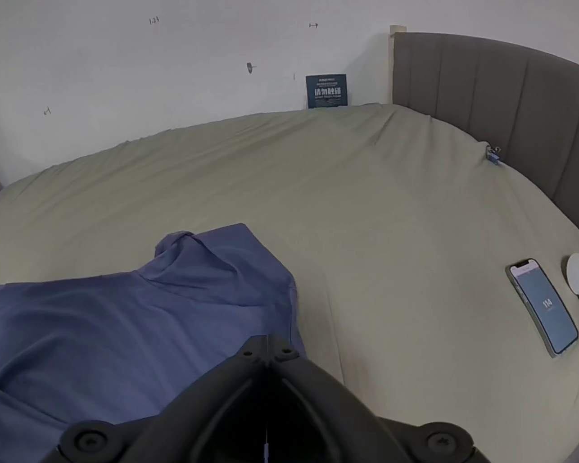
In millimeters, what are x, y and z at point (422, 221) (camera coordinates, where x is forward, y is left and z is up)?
(348, -197, 14)

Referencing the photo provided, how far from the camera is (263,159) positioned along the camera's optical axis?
0.534 meters

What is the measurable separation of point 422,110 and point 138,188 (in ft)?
2.882

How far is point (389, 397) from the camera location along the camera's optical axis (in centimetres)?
18.6

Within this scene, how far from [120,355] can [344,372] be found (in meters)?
0.218

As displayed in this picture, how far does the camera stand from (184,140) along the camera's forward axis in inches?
28.49

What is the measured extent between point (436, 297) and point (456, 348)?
0.065m

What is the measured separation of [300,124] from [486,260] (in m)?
0.598

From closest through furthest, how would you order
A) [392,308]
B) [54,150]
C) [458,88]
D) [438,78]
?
1. [392,308]
2. [458,88]
3. [438,78]
4. [54,150]

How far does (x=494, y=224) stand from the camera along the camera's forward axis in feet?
1.073

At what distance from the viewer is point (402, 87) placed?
82.0 cm

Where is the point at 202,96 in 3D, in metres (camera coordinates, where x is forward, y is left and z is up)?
(0.904, 0.343, 0.552)

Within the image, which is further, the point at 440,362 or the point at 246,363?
the point at 440,362

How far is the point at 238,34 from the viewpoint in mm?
773

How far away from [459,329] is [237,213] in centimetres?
33.9

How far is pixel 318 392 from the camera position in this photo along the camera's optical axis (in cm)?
6.8

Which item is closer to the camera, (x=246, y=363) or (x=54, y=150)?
(x=246, y=363)

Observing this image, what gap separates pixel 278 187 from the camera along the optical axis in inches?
17.32

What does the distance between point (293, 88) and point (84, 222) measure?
90.2cm

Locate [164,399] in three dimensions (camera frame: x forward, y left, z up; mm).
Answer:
(170, 104, -145)

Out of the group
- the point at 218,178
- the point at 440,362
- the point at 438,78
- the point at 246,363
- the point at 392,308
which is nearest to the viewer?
the point at 246,363

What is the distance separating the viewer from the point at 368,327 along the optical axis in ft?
0.791

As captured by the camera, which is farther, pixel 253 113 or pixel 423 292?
pixel 253 113
